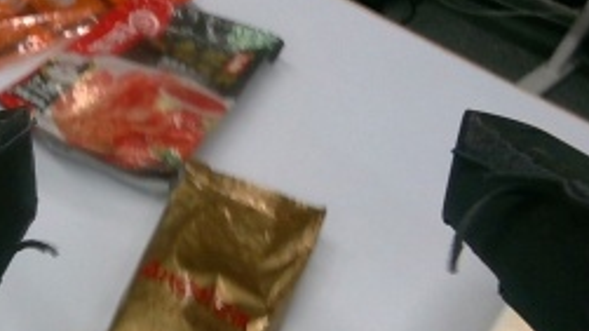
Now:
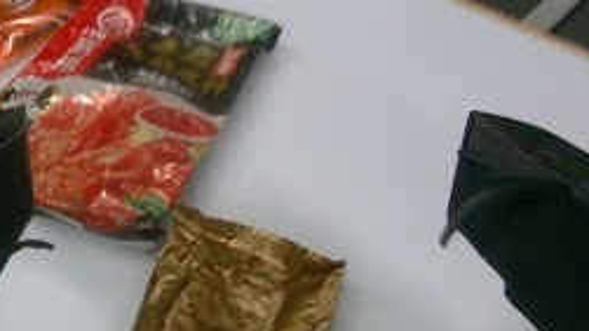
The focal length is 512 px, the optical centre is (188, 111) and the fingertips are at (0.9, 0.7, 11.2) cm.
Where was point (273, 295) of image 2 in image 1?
[264, 235]
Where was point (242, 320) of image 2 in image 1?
[239, 249]
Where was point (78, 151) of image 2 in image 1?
[110, 110]
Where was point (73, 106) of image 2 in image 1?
[108, 77]
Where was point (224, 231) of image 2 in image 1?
[226, 184]
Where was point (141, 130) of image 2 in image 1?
[164, 100]
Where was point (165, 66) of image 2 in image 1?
[185, 59]
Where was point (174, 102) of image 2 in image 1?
[192, 84]
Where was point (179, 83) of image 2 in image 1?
[196, 72]
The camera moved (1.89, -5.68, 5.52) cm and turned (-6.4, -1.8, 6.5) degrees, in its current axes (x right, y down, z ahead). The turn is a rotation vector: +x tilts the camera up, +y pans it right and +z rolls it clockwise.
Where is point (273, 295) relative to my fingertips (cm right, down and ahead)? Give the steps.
Same point in image 1: (264, 235)
Lens distortion: small
With the camera's turn undone = (264, 235) rotated by (6.4, 1.8, -6.5) degrees = (289, 166)
Shift in y = 166 - 295 = -129 px
Pixels from centre = 166 - 111 = 55 px
Depth = (focal length * move down - pixels from centre * move ahead) / shift = (512 * (-5.68) - 55 * 5.52) / (-129) = (-2908.16 - 303.6) / (-129) = -3211.76 / (-129) = 24.9 cm
Right of the camera = (x - centre x) * depth / focal length = (273 - 188) * 24.9 / 512 = 4.1 cm
Down from the camera = (y - centre y) * depth / focal length = (295 - 111) * 24.9 / 512 = 8.9 cm
From the fingertips = (right, down, depth) - fingertips = (4.1, 8.9, 24.9) - (0.9, 0.7, 11.2) = (3.2, 8.2, 13.7) cm
Is that point where the fingertips would close? no
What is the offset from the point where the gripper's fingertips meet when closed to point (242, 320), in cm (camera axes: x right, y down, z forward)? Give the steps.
Same point in image 1: (239, 249)
Lens distortion: small
With the camera's turn undone = (239, 249) rotated by (6.4, 1.8, -6.5) degrees = (266, 182)
Shift in y = 182 - 320 = -138 px
Pixels from centre = 182 - 111 = 71 px
Depth = (focal length * move down - pixels from centre * move ahead) / shift = (512 * (-5.68) - 71 * 5.52) / (-138) = (-2908.16 - 391.92) / (-138) = -3300.08 / (-138) = 23.9 cm
Right of the camera = (x - centre x) * depth / focal length = (242 - 188) * 23.9 / 512 = 2.5 cm
Down from the camera = (y - centre y) * depth / focal length = (320 - 111) * 23.9 / 512 = 9.8 cm
From the fingertips = (right, down, depth) - fingertips = (2.5, 9.8, 23.9) - (0.9, 0.7, 11.2) = (1.6, 9.1, 12.7) cm
Is that point where the fingertips would close? no
